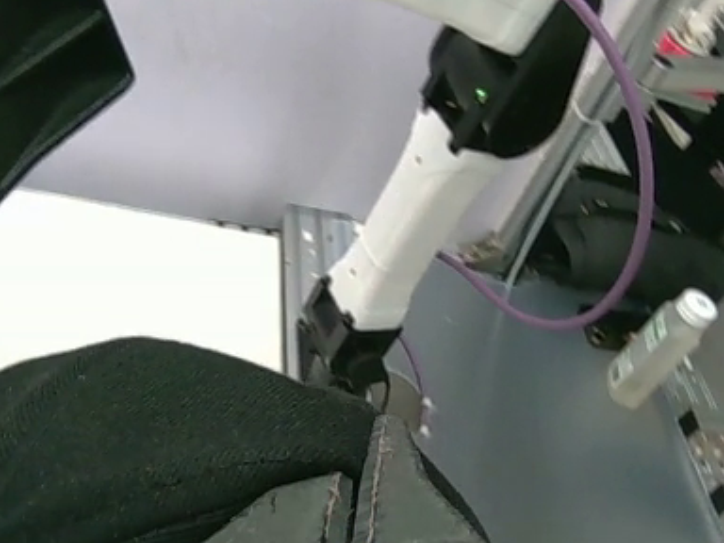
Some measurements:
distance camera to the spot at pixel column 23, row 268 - 77.0 cm
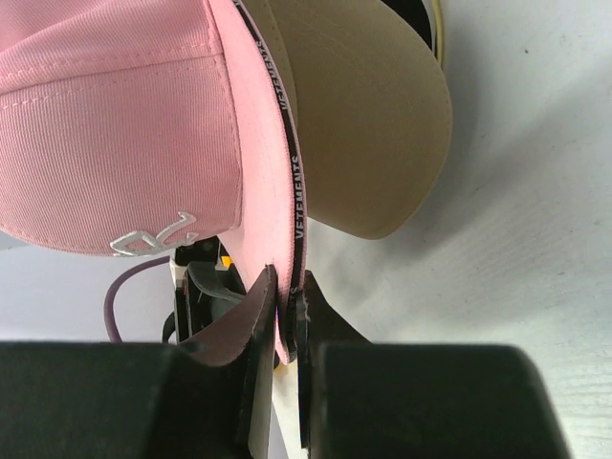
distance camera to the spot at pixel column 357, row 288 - 36.4 cm
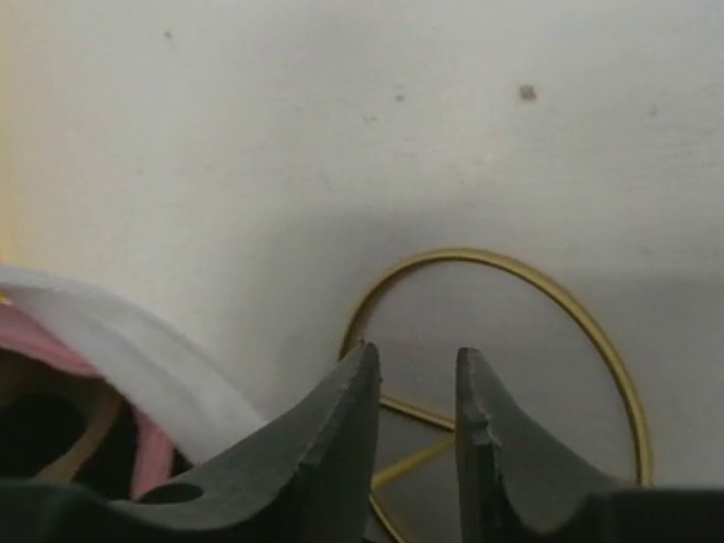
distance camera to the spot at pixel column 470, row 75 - 25.0 cm
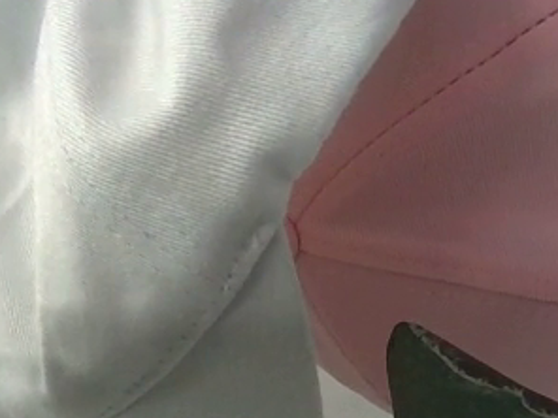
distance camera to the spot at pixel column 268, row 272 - 12.9 cm
